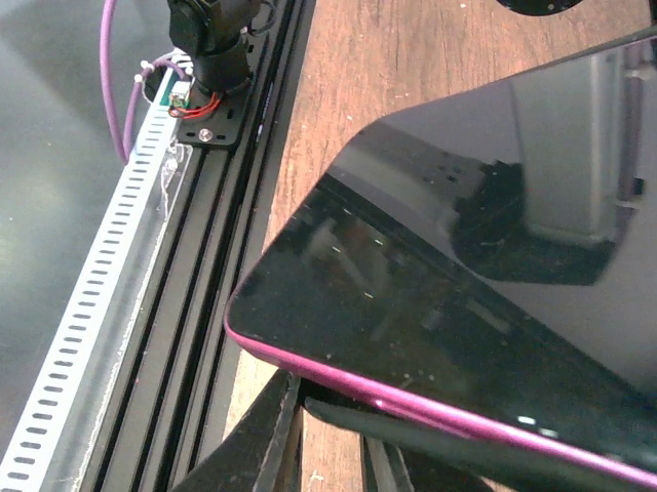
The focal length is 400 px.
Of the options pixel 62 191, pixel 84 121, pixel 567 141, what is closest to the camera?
pixel 567 141

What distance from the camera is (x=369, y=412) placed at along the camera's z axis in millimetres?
71

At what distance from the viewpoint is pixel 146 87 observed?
49.3cm

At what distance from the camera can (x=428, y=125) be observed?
8.9 cm

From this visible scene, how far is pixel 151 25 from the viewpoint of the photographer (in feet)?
1.78

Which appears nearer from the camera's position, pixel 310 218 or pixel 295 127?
pixel 310 218

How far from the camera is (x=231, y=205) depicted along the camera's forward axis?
1.391ft

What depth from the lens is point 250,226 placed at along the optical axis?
41.4 cm

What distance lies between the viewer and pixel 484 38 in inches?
20.74

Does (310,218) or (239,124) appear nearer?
(310,218)

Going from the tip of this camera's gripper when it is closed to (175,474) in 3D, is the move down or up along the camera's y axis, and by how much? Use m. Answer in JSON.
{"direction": "down", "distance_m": 0.150}

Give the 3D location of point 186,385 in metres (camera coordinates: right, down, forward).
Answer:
(-0.123, 0.123, 0.348)

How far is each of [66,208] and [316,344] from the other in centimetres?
45.5

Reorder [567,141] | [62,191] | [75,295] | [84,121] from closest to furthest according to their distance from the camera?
[567,141] < [75,295] < [62,191] < [84,121]

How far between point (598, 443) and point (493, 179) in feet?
0.15

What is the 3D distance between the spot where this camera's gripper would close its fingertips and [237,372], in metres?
0.28

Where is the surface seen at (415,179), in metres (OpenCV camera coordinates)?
(0.018, -0.013, 0.079)

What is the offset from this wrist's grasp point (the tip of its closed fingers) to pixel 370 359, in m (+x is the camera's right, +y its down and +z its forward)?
(0.005, -0.018, -0.037)

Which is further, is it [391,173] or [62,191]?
[62,191]

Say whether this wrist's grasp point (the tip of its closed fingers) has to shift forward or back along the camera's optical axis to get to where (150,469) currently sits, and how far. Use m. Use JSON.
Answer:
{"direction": "forward", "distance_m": 0.223}

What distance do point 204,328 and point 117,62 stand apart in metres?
0.38

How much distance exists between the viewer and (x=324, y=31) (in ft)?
1.76

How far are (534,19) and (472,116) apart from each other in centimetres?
59.4

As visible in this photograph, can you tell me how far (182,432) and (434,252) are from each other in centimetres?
34.0

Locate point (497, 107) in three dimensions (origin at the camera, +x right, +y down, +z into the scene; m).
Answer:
(0.034, -0.028, 0.080)

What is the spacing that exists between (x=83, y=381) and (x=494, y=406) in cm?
39.5

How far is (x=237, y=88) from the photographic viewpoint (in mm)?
470
